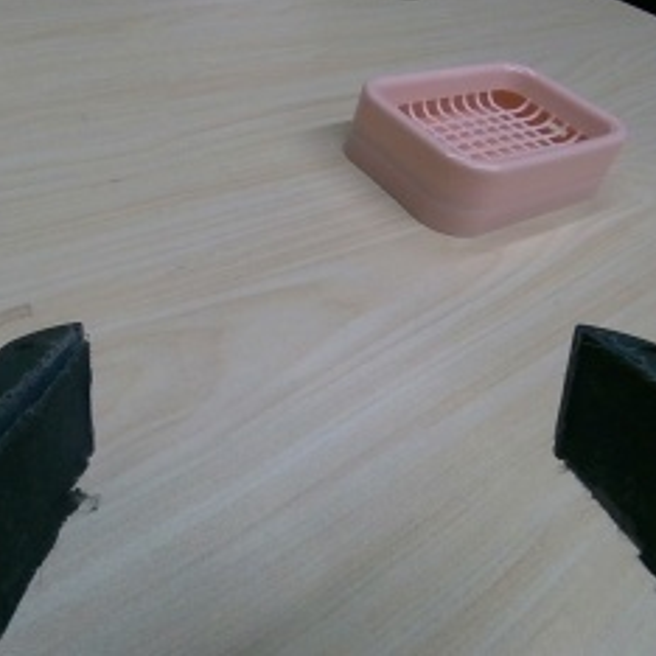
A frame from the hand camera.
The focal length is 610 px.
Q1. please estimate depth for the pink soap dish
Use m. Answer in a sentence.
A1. That's 0.296 m.

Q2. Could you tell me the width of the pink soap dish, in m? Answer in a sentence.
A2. My estimate is 0.131 m.

